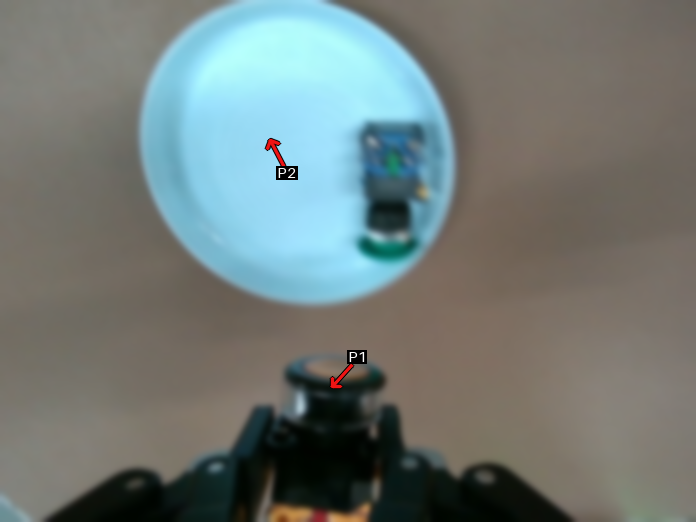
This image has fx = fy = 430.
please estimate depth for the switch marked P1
13.2 centimeters
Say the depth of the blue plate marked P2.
26.3 centimeters
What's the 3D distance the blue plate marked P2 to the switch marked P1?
17.8 centimeters
